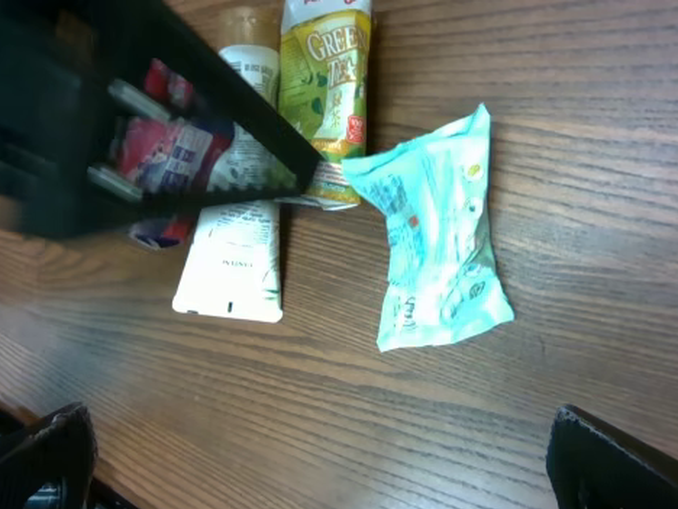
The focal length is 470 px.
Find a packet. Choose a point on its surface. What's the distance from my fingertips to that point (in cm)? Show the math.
Where the fingertips would meet: pixel (317, 431), depth ≈ 9.5 cm
Packet: pixel (420, 180), depth ≈ 25.5 cm
Forward = object depth - fingertip depth = 25.5 - 9.5 = 16.0 cm
Right of the fingertips ≈ 5.6 cm
Down from the fingertips ≈ -7.7 cm
Total distance = sqrt(forward^2 + right^2 + down^2) = sqrt(16.0^2 + 5.6^2 + (-7.7)^2) = 18.6 cm
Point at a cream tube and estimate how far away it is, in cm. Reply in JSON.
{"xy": [231, 284], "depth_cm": 32.9}
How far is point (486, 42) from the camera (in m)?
0.277
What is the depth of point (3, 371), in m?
0.529
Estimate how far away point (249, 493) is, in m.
0.360
